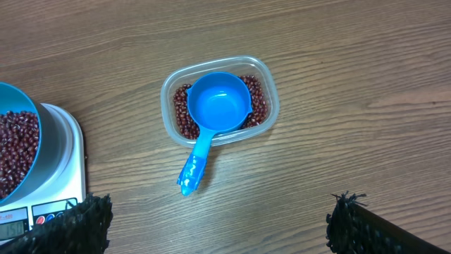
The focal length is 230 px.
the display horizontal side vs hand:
left
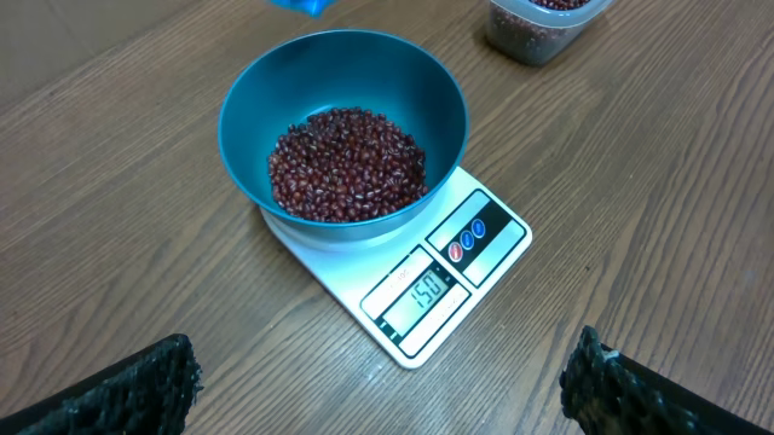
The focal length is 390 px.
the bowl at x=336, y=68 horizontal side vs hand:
left
